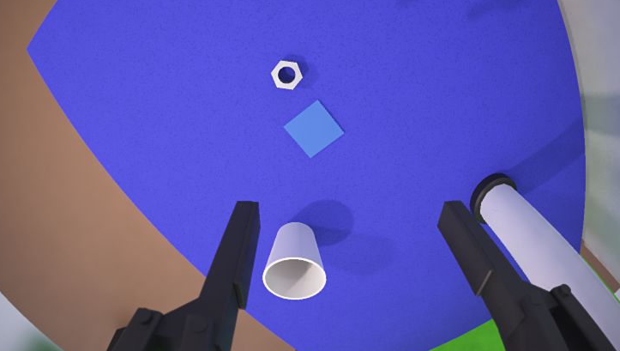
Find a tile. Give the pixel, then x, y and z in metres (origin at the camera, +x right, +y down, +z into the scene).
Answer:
[313, 129], at (0.004, -0.059, 0.368)

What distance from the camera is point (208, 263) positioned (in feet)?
1.553

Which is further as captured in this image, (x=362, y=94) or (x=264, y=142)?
(x=264, y=142)

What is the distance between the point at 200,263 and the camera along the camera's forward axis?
475 millimetres

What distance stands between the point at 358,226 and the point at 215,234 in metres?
0.227

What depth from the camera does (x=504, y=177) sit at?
15.51 inches

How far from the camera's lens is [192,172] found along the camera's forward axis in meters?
0.394

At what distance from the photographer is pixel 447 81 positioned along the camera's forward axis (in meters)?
0.344

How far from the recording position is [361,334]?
1.916ft

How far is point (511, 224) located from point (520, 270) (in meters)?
0.325

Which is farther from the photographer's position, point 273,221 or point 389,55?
point 273,221

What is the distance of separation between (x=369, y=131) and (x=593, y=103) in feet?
1.617

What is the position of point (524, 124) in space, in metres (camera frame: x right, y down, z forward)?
(0.341, -0.076, 0.372)

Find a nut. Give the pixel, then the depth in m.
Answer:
[283, 82], 0.328 m

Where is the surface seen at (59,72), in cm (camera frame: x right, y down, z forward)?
(-38.5, -15.6, 31.1)

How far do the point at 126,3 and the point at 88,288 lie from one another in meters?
2.374

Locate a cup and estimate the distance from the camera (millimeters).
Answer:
(294,271), 423 millimeters

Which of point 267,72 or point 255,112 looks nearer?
point 267,72

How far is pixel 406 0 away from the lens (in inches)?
11.71

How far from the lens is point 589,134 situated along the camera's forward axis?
422 mm
